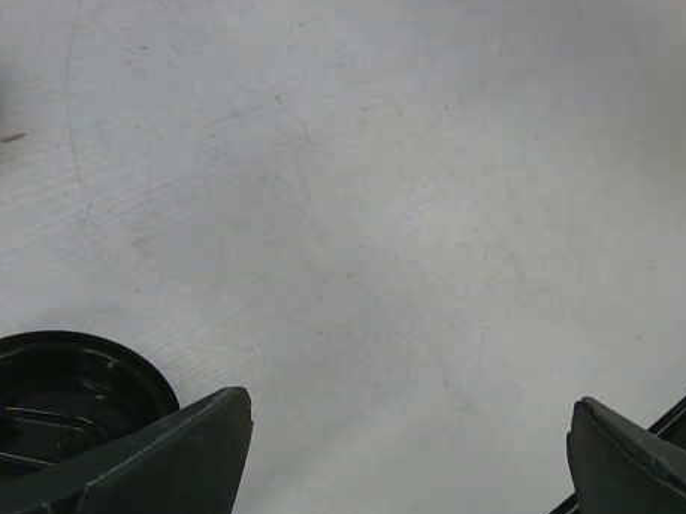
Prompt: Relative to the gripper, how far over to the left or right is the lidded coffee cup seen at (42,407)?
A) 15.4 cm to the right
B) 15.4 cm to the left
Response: B)

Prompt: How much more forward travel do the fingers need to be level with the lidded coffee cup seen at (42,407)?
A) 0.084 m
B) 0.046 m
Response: B)

